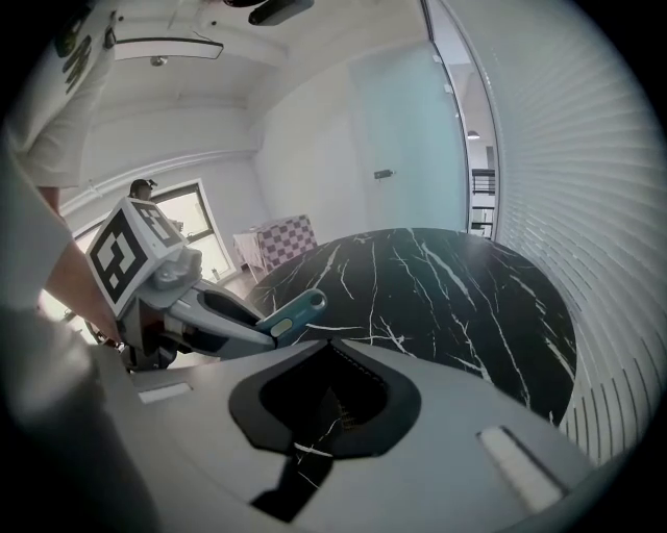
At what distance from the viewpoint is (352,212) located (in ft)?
6.46

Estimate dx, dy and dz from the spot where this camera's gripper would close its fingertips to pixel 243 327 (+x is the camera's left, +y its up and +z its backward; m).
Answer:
(0.076, -0.006, -0.019)

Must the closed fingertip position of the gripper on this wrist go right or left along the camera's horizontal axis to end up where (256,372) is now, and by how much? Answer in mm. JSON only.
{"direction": "left", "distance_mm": 28}

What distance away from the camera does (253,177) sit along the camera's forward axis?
8.867 ft

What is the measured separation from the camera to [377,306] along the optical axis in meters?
0.28

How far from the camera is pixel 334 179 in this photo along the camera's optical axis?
1880 millimetres

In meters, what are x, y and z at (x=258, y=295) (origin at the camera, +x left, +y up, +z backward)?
(0.221, -0.095, -0.432)

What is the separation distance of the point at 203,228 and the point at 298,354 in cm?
330.9

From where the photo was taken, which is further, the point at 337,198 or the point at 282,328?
the point at 337,198

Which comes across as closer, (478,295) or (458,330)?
(458,330)

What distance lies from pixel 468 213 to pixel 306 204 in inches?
83.10

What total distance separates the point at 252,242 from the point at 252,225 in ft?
5.88

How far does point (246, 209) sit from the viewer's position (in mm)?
2728

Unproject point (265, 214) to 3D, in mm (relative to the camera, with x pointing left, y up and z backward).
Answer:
(1432, 998, -3052)

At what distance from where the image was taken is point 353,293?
336 millimetres

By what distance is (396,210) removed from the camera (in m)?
1.65

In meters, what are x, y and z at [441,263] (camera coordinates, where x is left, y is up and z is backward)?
(-0.267, -0.003, -0.347)

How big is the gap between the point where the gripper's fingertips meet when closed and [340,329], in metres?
0.16

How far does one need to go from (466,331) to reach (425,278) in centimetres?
15.4

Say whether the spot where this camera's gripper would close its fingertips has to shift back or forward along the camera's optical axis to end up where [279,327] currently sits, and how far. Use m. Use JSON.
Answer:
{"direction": "forward", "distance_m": 0.039}

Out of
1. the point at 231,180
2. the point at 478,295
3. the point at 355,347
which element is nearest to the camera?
the point at 355,347

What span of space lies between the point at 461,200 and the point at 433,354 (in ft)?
5.65

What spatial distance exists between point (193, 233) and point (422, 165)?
3.48 meters

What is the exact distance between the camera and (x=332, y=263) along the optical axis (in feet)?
1.64

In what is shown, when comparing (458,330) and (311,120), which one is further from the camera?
(311,120)

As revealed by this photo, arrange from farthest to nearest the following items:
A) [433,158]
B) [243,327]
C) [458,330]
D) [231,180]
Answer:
[231,180] > [433,158] > [458,330] > [243,327]

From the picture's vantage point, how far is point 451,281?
11.04 inches
